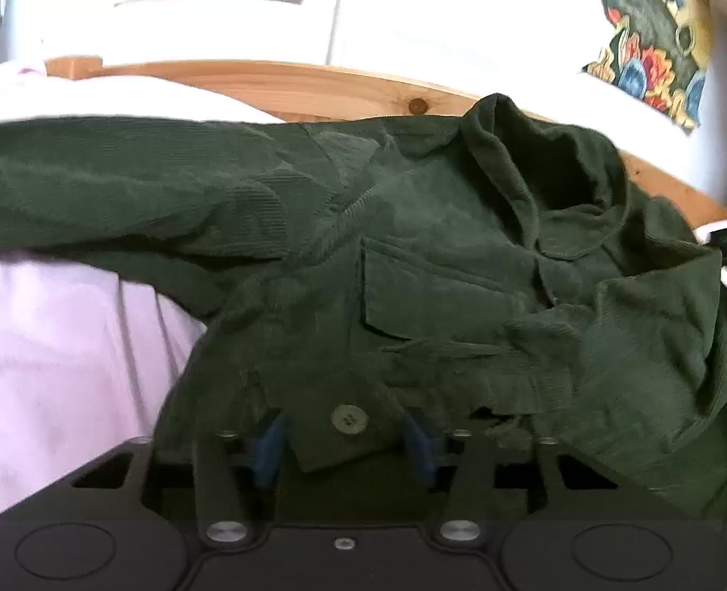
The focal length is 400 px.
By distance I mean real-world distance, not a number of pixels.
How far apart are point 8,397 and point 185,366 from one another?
9.1 cm

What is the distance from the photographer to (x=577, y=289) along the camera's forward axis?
0.314 metres

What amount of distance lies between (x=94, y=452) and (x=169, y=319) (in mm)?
79

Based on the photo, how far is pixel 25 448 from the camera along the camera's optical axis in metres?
0.111

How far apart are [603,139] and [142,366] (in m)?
0.433

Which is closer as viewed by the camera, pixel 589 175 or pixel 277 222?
pixel 277 222

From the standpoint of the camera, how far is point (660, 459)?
202mm

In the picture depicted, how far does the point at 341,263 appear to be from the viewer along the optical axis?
246 millimetres

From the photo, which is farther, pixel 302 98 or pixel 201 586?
pixel 302 98

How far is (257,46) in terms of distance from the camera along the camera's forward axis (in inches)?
15.45

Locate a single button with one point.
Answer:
(349, 420)

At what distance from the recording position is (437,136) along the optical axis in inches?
14.88

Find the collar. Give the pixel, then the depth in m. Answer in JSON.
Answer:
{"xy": [526, 166], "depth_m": 0.358}

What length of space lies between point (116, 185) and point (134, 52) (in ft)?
1.196

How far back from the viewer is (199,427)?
0.159 meters

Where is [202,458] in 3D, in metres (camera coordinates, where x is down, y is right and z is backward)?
(0.037, -0.037, -0.081)

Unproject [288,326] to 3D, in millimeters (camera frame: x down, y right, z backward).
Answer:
(16, -39, -208)

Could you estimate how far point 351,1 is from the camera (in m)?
0.372

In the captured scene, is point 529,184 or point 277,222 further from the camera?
point 529,184
